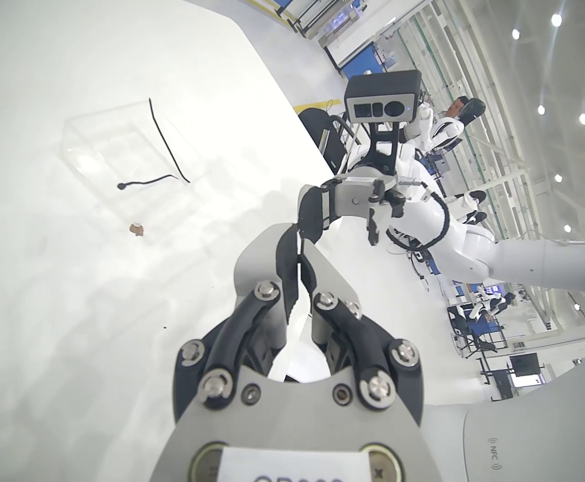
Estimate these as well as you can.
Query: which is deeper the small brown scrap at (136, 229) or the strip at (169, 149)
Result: the strip
